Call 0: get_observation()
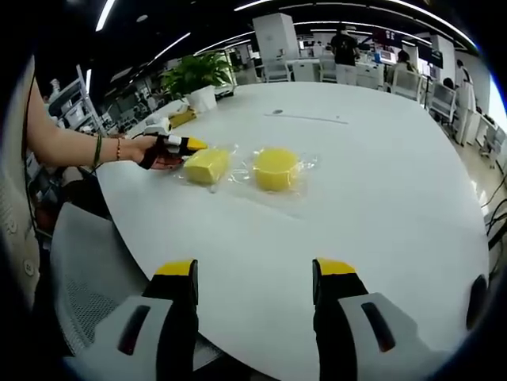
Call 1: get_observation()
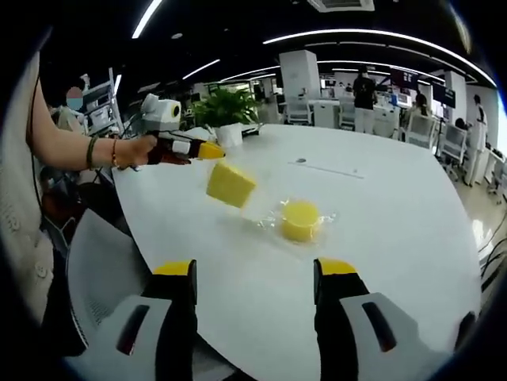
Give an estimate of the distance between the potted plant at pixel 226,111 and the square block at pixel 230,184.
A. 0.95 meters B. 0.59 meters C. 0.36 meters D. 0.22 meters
B.

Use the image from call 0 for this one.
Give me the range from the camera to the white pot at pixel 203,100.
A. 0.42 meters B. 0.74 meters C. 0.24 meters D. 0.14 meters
B.

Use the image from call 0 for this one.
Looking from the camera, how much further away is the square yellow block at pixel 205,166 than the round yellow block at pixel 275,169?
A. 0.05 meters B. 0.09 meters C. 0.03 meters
A.

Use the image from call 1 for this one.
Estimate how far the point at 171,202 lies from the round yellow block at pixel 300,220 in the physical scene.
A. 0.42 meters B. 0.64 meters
A.

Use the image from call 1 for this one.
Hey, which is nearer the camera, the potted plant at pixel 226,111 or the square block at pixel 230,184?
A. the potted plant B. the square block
B.

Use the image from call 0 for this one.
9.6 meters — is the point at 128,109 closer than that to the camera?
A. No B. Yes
B.

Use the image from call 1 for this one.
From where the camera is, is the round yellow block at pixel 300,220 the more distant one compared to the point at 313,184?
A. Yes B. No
B.

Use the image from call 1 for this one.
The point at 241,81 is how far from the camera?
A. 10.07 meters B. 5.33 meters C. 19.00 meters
B.

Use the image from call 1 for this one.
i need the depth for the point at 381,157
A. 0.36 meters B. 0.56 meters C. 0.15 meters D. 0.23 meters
B.

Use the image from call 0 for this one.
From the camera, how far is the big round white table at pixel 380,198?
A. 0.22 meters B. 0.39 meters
A.

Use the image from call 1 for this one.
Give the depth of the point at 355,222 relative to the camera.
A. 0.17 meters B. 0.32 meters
B.

